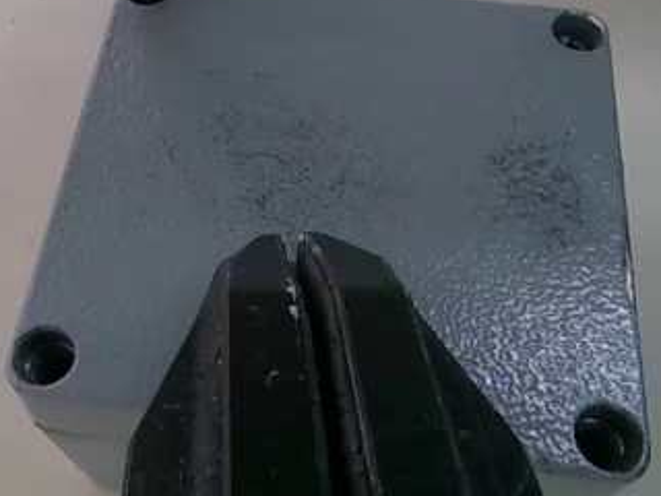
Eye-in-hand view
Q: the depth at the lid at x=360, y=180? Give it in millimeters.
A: Approximately 110 mm.
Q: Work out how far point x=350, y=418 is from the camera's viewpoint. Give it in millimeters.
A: About 68 mm.
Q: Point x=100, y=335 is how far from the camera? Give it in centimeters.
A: The depth is 9.4 cm.
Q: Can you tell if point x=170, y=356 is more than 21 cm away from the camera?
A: No
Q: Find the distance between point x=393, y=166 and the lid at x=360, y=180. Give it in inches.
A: Just about 0.2 in.
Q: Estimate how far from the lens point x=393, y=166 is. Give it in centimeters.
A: 11.2 cm or so.
